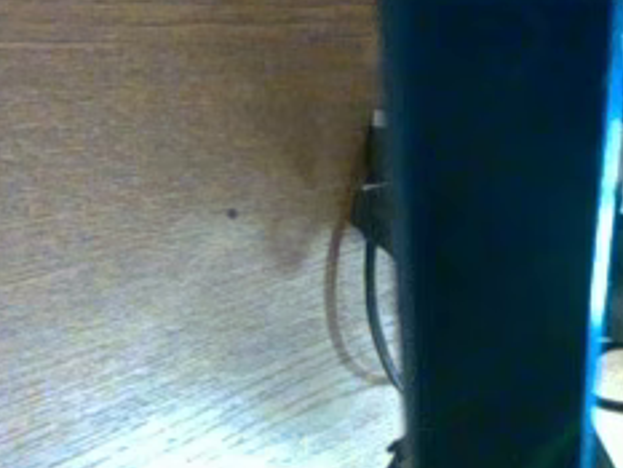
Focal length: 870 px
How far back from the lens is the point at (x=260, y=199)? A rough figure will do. 0.35 meters.
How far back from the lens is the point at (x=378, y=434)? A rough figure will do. 0.42 meters.
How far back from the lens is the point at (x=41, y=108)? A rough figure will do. 0.29 meters.
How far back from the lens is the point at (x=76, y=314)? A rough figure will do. 0.31 meters.
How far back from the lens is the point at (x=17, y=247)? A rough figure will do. 0.29 meters.
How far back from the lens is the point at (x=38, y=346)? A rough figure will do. 0.31 meters.
